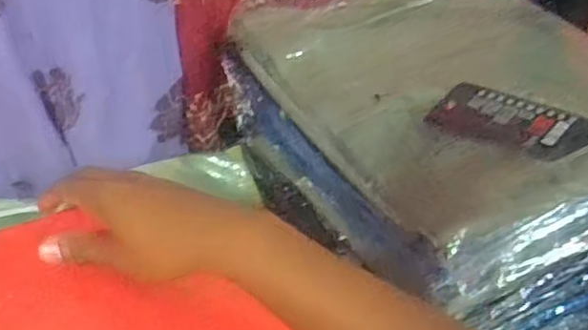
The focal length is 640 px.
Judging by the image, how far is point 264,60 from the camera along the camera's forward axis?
59.6cm

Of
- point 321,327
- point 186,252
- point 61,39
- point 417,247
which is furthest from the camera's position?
point 61,39

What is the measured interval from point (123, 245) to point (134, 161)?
27.9 cm

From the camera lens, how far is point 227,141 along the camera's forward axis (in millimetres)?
710

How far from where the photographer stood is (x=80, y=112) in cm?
58.9

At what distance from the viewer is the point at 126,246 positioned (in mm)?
385

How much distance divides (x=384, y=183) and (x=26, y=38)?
32.7cm

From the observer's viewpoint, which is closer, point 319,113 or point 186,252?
point 186,252

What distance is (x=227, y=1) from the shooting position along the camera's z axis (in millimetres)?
635

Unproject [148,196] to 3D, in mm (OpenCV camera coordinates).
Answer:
(-92, 20, 393)

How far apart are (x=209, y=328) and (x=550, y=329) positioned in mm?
334

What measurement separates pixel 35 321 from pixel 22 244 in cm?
8.3

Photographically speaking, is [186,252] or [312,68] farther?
[312,68]

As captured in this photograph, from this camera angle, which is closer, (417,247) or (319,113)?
(417,247)

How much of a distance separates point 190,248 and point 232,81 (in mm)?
336

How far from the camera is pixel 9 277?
0.440m

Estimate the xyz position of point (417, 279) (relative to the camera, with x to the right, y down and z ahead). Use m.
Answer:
(0.089, 0.085, 0.483)

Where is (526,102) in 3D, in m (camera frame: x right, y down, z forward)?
(0.178, -0.048, 0.529)

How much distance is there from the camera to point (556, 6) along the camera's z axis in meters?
0.897

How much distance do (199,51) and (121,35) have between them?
0.094 m

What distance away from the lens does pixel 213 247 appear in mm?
370

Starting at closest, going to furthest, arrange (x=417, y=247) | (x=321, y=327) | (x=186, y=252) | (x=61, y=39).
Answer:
(x=321, y=327), (x=186, y=252), (x=417, y=247), (x=61, y=39)

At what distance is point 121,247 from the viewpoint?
386 mm
